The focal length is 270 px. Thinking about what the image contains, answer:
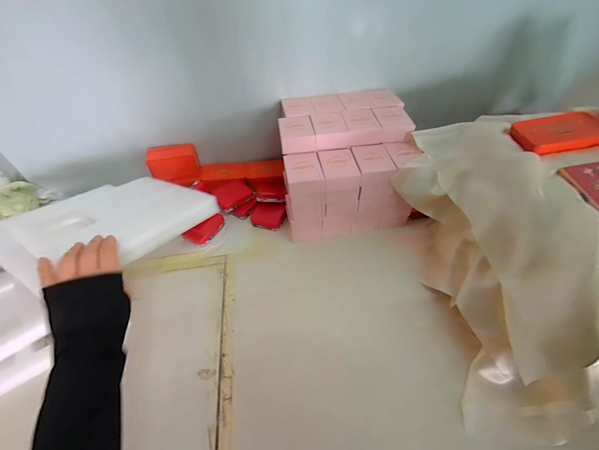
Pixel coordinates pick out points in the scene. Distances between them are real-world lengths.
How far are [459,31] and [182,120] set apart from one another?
0.697 metres

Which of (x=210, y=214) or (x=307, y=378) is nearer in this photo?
(x=307, y=378)

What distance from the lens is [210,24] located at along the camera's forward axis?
57.2 cm

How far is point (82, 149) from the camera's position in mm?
666

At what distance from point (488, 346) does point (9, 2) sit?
1029mm

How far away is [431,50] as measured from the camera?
0.683 m

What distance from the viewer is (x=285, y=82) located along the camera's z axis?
610 millimetres

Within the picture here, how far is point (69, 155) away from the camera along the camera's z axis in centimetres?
66.9

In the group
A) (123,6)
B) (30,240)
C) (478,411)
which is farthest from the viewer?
(123,6)

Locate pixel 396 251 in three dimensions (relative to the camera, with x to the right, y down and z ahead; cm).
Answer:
(20.9, 5.7, 57.2)

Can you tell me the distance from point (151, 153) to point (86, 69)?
0.720ft

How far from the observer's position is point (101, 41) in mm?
576

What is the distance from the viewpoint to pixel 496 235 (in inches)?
15.80

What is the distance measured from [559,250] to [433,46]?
1.987 feet

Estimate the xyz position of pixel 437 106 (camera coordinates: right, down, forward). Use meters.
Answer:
(0.388, -0.333, 0.749)

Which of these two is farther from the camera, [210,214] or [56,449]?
[210,214]

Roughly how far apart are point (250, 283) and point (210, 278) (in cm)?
8.8

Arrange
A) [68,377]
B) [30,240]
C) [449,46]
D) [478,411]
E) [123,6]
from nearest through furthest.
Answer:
[68,377] → [478,411] → [30,240] → [123,6] → [449,46]

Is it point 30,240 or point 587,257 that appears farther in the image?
point 30,240

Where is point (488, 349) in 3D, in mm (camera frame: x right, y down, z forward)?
(283, 186, 397)

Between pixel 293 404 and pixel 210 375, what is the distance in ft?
0.450

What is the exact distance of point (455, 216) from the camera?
47.0 cm

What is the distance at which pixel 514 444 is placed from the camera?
360mm
